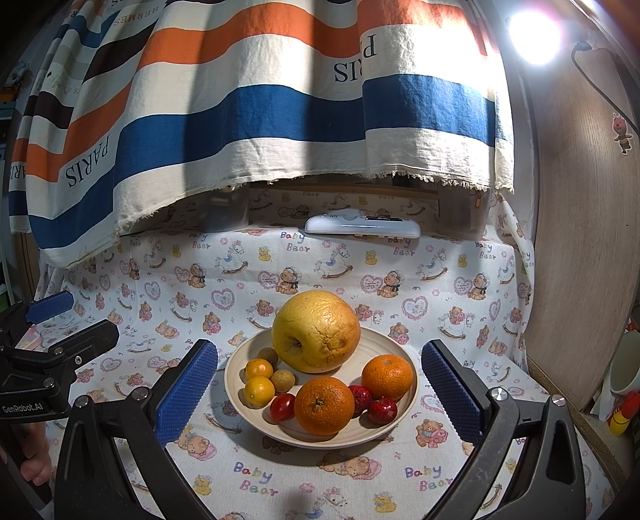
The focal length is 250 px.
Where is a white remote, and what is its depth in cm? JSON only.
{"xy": [347, 221], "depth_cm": 28.8}
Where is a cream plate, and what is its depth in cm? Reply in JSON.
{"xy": [374, 343], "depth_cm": 29.1}
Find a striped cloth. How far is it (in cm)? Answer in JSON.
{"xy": [154, 103], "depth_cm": 17.7}
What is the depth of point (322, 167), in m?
0.307
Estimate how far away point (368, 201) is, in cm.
40.7
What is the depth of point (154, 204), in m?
0.212
